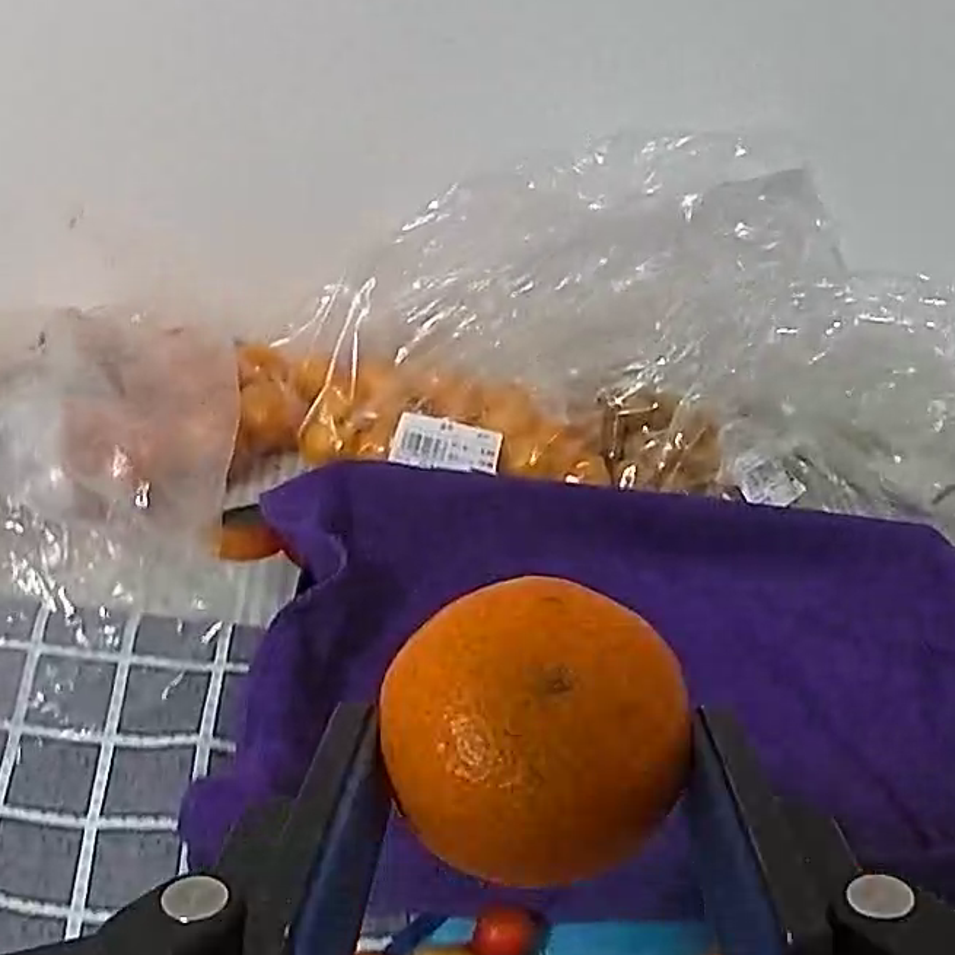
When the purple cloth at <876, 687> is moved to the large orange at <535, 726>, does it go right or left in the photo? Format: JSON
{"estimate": "left"}

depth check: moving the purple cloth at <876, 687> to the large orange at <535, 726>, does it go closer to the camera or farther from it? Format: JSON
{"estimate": "closer"}

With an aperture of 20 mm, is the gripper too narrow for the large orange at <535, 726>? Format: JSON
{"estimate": true}

